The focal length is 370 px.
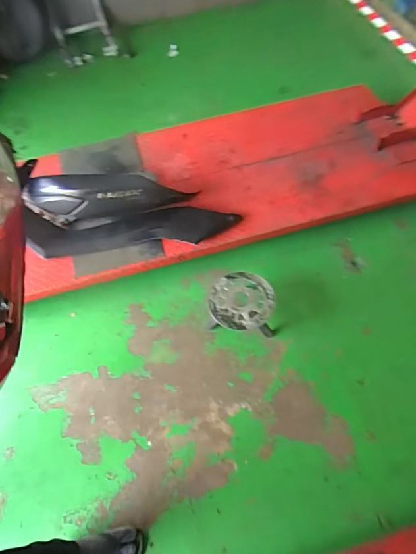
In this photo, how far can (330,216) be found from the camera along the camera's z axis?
135.9 cm

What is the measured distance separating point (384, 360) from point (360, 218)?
2.028ft

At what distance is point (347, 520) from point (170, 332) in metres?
0.744

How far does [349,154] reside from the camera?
4.950ft

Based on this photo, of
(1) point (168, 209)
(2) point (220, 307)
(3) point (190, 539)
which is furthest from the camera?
(1) point (168, 209)

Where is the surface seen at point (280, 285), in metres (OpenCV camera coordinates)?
(0.269, 0.031, 1.375)

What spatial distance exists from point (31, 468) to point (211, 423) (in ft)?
1.818

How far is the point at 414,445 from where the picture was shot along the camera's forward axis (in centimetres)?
101.6

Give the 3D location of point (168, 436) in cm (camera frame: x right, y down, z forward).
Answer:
(-12.0, 48.3, 111.5)

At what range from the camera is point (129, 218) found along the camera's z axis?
137.8cm

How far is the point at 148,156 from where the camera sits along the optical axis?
170.2 centimetres

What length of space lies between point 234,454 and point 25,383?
2.388ft

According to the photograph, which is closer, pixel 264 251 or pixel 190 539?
pixel 190 539

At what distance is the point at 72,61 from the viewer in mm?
2357

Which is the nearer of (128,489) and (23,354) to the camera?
(128,489)

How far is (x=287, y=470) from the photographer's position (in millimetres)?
1043

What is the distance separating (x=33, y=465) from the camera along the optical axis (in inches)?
43.61

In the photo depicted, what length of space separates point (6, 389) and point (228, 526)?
816 millimetres

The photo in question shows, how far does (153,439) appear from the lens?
111.5 centimetres

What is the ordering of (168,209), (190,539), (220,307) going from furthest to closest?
(168,209), (220,307), (190,539)

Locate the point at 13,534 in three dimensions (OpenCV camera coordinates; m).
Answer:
(-0.535, 0.708, 1.014)

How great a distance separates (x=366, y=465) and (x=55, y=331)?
3.560ft

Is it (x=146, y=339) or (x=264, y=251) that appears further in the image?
(x=264, y=251)
